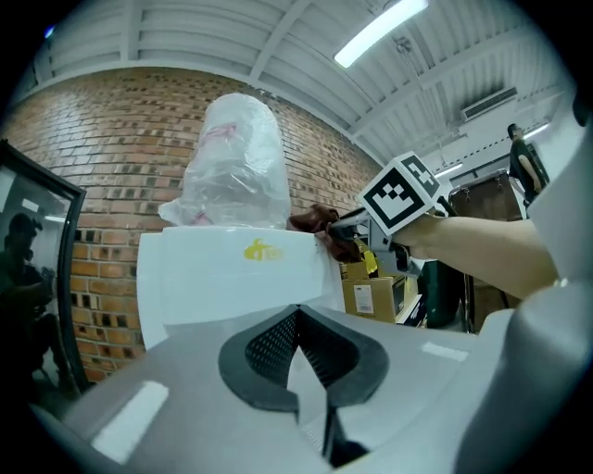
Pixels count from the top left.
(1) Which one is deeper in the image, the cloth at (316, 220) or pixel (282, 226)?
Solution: It would be pixel (282, 226).
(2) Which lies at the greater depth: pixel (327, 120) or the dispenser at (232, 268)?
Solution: It's pixel (327, 120).
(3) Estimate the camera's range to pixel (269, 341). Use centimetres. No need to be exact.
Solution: The camera is 7 cm from pixel (269, 341).
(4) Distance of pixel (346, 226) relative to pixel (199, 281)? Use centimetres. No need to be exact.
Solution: Approximately 21 cm.
